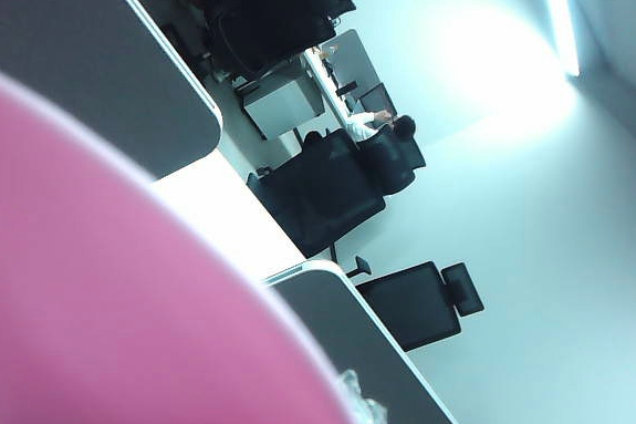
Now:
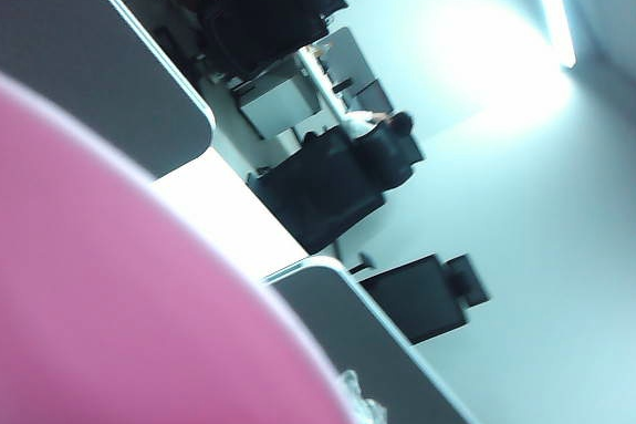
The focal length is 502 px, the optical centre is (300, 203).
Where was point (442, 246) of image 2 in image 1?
[439, 254]
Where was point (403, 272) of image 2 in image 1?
[398, 279]
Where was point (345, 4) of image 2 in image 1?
[353, 7]
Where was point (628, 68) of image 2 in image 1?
[633, 80]
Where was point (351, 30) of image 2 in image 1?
[358, 32]
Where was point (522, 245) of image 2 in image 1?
[521, 253]
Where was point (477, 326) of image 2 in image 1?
[470, 334]
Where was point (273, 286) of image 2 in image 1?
[274, 287]
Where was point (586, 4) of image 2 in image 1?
[593, 15]
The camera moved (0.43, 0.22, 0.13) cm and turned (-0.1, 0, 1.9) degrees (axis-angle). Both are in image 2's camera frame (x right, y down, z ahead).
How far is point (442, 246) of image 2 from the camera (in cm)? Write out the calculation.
In image 1: (439, 254)
Lens distortion: small
Corrected for the turn = (439, 254) rotated by (0.1, 0, -1.9) degrees = (441, 248)
Disparity in y = 248 − 246 = 2 px, too small to triangulate
Estimated depth ≈ 405.8 cm
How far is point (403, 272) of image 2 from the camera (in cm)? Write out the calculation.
In image 1: (398, 279)
Lens distortion: small
Corrected for the turn = (398, 279) rotated by (0.1, 0, -1.9) degrees = (400, 275)
Disparity in x = 400 − 403 = -3 px, too small to triangulate
Estimated depth ≈ 306.2 cm
